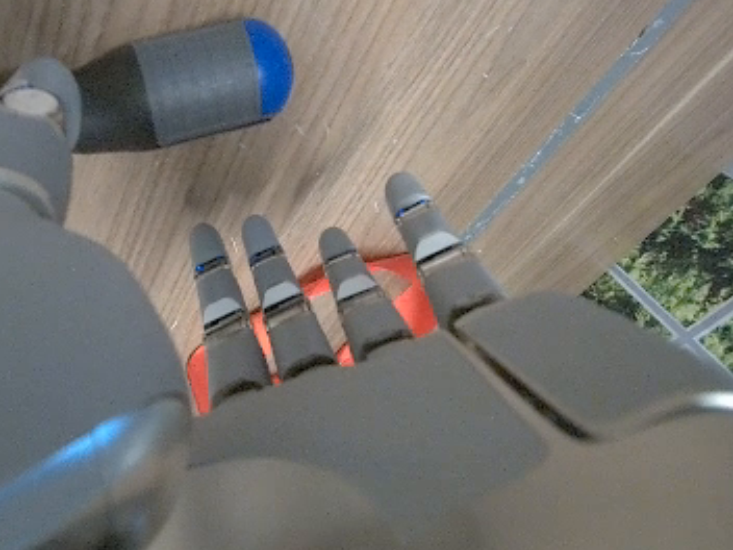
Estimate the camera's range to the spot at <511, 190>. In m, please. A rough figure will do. 0.35
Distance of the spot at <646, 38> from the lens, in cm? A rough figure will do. 30
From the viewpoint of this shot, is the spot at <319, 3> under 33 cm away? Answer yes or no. yes
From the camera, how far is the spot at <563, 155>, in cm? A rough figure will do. 35
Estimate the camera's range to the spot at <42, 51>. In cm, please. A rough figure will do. 13
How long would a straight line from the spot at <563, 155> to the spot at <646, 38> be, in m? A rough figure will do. 0.07
